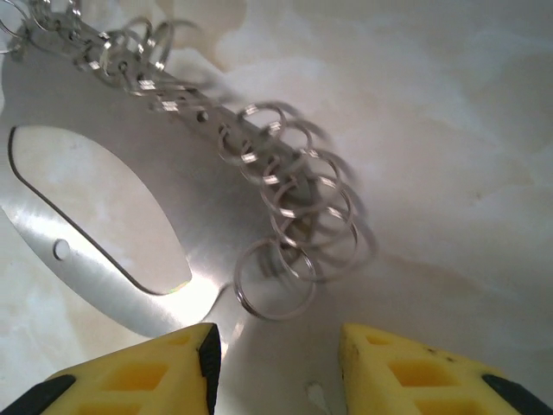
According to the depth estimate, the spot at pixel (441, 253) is 9 centimetres from the camera.
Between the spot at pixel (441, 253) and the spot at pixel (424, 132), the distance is 3 centimetres.
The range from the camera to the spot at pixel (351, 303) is 9 centimetres.
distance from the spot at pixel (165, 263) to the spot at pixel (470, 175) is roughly 10 centimetres
